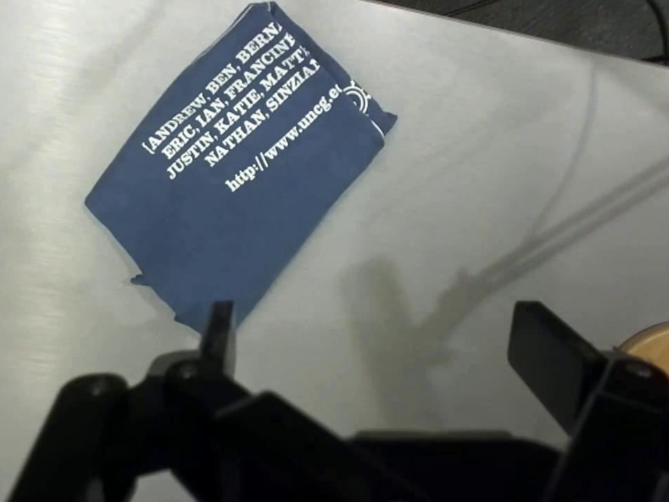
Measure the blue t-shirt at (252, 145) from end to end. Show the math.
Actual size ≈ 27.3 cm
Endpoints: (140, 285), (327, 53)
Apparent size = √((327 − 140)² + (285 − 53)²) = 298 px
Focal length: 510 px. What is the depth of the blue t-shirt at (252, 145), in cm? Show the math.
Depth = focal length × actual size ÷ apparent size = 510 × 27.3 ÷ 298 = 46.7 cm
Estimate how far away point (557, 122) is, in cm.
49.2
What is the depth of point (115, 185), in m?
0.472
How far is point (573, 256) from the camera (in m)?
0.536
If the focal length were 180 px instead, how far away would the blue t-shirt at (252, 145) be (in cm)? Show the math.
Depth = focal length × actual size ÷ apparent size = 180 × 27.3 ÷ 298 = 16.5 cm
